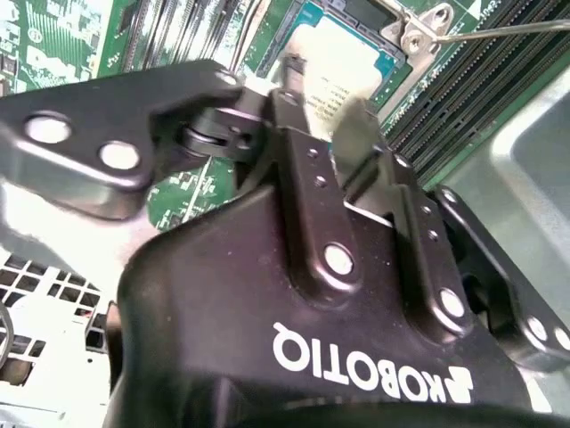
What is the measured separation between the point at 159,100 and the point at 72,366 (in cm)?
20.7

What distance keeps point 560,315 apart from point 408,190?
8.0 centimetres

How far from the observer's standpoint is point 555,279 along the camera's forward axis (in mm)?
129

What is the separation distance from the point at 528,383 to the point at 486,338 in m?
0.017

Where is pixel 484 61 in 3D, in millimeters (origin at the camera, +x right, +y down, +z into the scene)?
(86, -65, 150)

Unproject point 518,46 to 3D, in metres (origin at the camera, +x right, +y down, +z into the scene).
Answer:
(0.098, -0.069, 0.146)

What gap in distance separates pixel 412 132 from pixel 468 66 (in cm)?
3.6

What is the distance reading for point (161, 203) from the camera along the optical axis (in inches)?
8.04

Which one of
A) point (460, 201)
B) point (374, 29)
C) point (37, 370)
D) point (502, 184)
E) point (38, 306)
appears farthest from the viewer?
point (38, 306)

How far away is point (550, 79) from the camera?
15.7 cm

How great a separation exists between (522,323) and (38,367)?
24.6cm

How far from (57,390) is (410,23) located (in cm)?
26.2

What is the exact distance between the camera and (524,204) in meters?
0.151

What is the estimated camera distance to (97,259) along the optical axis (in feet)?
0.198

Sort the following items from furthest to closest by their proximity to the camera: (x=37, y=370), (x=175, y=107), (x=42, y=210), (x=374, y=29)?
(x=37, y=370)
(x=374, y=29)
(x=175, y=107)
(x=42, y=210)

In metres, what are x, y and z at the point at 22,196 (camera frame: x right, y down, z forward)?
(-0.045, -0.003, 0.060)

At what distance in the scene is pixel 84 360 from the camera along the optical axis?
220 millimetres

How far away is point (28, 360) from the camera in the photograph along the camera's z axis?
0.207 m

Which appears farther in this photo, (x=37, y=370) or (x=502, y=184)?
(x=37, y=370)

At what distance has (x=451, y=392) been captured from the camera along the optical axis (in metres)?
0.061

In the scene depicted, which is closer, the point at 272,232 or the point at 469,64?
the point at 272,232

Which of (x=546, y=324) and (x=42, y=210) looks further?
(x=546, y=324)

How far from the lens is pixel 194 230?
0.061 meters
